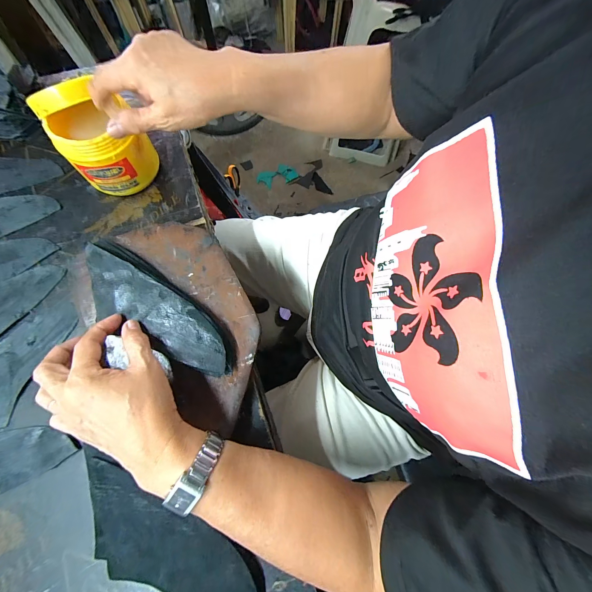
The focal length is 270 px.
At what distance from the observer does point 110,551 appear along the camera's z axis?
24.1cm

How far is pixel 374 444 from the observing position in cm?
36.9

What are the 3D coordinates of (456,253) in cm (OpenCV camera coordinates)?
(10.8, -2.9, 18.2)

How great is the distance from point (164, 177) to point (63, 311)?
214mm

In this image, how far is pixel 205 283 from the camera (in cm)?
31.4

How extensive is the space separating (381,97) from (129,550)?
0.51 meters

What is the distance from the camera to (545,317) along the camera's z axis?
14.4 centimetres

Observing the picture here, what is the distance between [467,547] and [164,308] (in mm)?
306

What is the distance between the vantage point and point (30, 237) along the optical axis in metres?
0.34

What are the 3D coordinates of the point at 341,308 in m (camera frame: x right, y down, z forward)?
(0.056, 0.015, 0.333)

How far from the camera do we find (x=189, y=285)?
12.30 inches

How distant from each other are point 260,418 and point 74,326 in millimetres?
240

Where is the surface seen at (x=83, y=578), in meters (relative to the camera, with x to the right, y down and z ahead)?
(-0.190, 0.252, 0.242)

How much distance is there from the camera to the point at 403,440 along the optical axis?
37.4 cm

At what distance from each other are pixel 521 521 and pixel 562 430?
0.07 m

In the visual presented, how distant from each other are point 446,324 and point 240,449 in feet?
0.65

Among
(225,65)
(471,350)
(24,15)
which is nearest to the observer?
(471,350)

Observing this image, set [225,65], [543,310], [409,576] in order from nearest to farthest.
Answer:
1. [543,310]
2. [409,576]
3. [225,65]

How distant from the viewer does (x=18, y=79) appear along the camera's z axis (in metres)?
0.36

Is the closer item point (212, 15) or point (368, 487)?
point (368, 487)

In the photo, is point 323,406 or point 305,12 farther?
point 305,12

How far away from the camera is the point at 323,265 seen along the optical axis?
461 millimetres

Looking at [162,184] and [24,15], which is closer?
[162,184]
